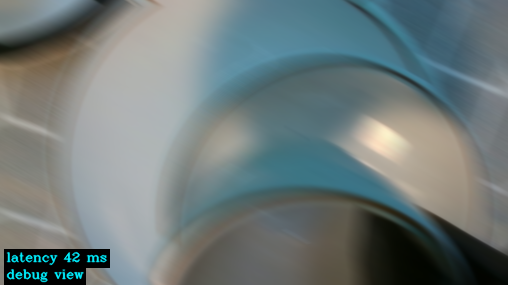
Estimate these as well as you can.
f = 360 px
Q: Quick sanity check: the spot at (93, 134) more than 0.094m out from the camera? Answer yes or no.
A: yes
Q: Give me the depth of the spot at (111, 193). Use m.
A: 0.167
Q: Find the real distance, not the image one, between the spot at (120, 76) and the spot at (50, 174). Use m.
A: 0.062
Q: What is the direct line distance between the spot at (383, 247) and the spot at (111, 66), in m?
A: 0.126
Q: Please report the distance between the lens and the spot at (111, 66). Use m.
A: 0.153
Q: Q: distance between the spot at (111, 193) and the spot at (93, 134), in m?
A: 0.029
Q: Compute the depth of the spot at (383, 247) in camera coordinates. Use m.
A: 0.094
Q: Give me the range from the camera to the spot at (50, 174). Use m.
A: 0.174
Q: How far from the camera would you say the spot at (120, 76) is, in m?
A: 0.155
